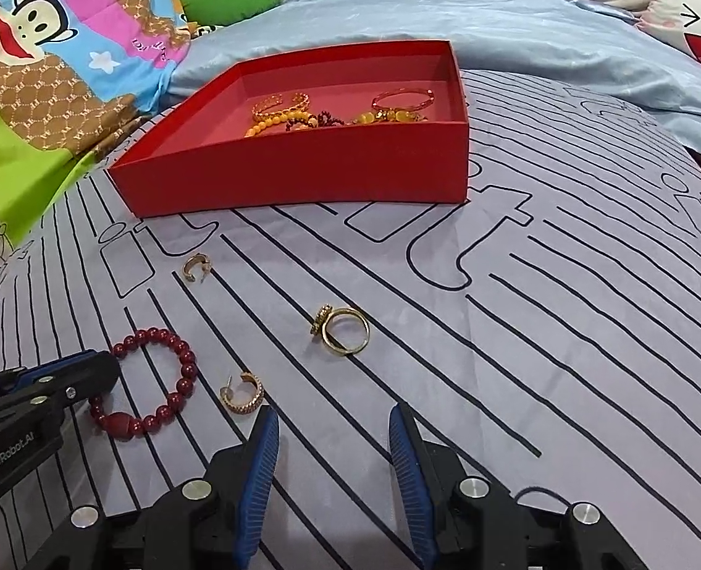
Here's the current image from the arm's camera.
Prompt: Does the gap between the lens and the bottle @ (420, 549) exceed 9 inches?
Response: not in frame

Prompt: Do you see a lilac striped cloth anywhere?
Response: yes

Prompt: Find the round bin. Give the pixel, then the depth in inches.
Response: not found

